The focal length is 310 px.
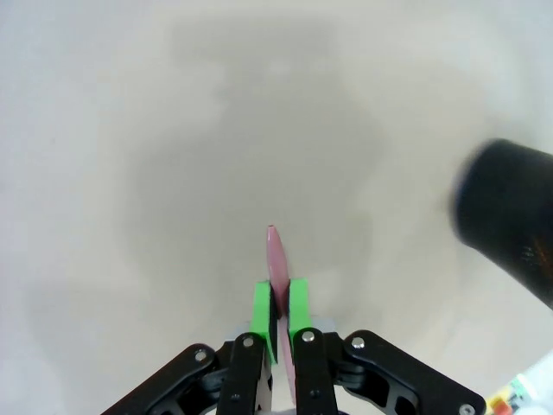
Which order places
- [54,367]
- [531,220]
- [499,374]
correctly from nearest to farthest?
[531,220], [54,367], [499,374]

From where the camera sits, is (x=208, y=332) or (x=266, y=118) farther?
(x=208, y=332)

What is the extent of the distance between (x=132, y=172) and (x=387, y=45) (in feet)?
0.50

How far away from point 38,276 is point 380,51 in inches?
10.02

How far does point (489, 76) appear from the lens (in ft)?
0.51

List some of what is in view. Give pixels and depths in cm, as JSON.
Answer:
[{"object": "pen holder", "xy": [508, 226], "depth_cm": 13.7}]

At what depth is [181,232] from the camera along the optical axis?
0.17 m

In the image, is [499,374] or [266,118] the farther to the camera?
[499,374]

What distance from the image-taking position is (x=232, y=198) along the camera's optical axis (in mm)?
167

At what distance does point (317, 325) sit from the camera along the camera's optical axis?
0.12 metres

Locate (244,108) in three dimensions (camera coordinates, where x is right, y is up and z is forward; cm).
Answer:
(-1.7, 5.3, 15.0)

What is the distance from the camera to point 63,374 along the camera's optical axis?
199 mm

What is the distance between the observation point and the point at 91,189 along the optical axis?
0.504ft

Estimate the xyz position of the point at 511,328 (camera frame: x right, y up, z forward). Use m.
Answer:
(0.253, -0.124, 0.258)

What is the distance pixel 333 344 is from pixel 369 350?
0.02 meters

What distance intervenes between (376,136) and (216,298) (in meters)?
0.14

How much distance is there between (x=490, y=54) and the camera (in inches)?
5.91

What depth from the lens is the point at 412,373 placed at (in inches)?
3.23
